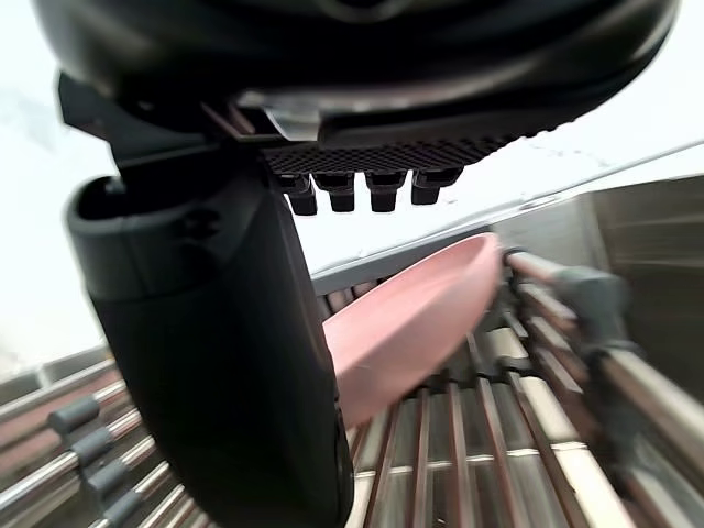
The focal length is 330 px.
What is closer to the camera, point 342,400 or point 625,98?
point 342,400

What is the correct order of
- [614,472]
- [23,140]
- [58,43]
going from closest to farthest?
1. [58,43]
2. [614,472]
3. [23,140]

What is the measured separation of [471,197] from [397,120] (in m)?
0.373

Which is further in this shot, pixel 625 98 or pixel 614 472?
pixel 625 98

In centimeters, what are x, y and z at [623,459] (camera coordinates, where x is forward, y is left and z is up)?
(9.5, -7.6, -5.4)

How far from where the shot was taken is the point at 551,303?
123mm

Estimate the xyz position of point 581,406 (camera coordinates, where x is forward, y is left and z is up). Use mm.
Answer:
(114, -76, -47)

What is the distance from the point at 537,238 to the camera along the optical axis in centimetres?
25.2

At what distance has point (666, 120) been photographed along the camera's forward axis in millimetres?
347

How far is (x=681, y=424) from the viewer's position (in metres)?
0.062

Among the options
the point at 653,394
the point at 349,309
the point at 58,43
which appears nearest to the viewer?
the point at 58,43

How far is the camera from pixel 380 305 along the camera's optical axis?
272mm

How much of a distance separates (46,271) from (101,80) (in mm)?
712

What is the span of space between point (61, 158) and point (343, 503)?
26.80 inches

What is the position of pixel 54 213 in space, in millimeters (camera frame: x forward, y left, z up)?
(540, 491, 89)

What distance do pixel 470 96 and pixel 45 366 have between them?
2.088 ft

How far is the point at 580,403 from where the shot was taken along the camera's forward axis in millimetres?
115

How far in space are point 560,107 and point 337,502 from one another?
8.6 centimetres

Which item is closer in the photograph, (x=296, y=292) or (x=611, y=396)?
(x=296, y=292)

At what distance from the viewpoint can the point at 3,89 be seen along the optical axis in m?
0.523

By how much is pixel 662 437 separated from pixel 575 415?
58 mm

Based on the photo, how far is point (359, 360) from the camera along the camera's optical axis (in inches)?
4.33

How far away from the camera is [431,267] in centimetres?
26.0
